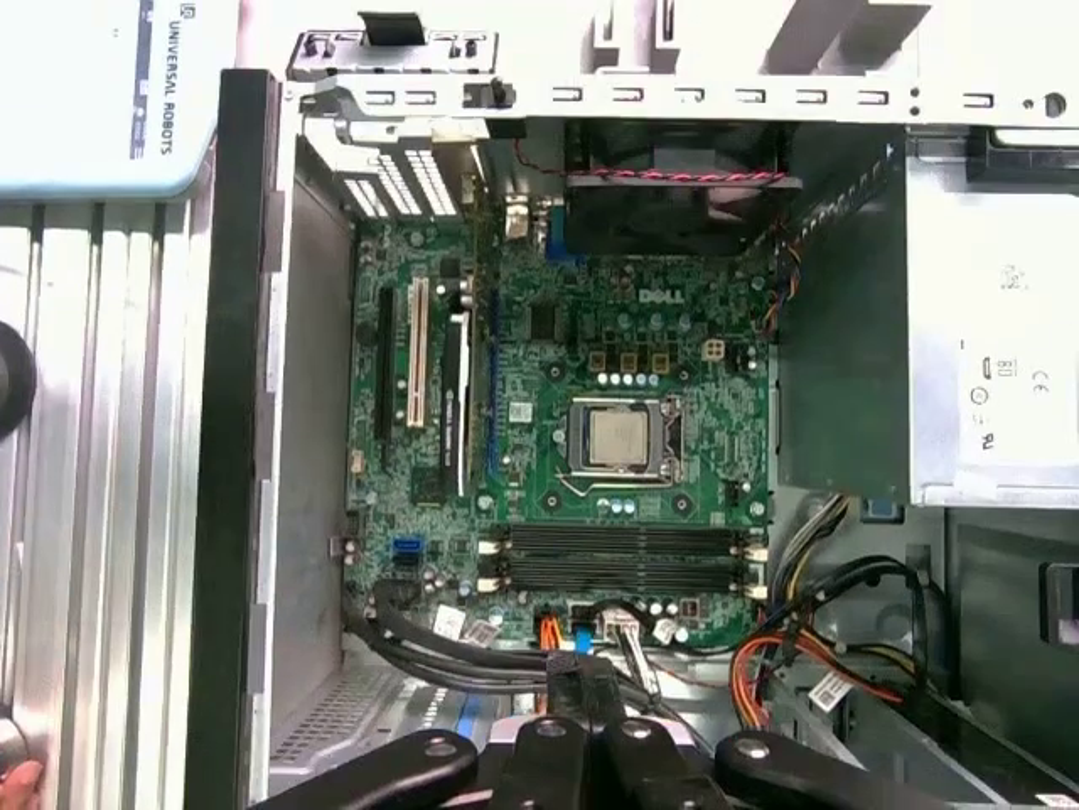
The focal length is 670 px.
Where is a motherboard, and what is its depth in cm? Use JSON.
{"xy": [560, 426], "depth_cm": 38.8}
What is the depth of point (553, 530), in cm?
38.1
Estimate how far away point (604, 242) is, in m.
0.324
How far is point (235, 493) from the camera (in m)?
0.234
